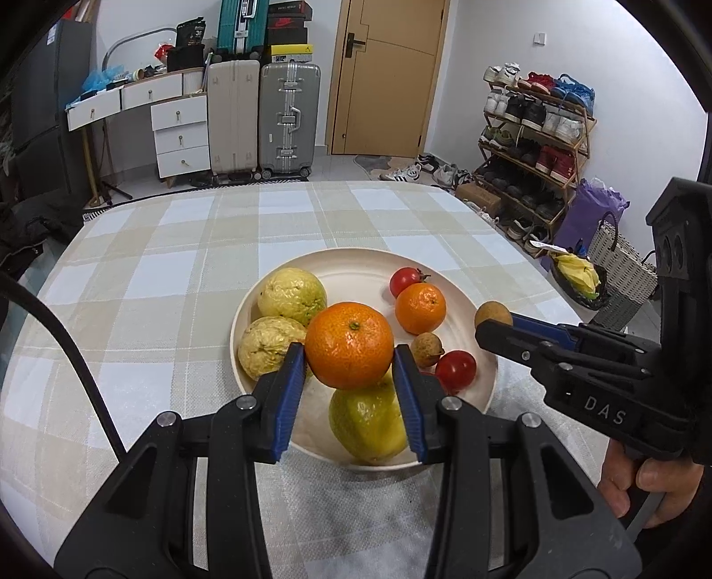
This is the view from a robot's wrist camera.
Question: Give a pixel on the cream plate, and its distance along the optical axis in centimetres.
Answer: (x=356, y=271), 32.9 cm

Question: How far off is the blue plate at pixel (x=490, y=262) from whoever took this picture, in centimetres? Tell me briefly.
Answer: I can't see the blue plate here.

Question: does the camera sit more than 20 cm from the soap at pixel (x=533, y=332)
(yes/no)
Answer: No soap in view, so I can't say.

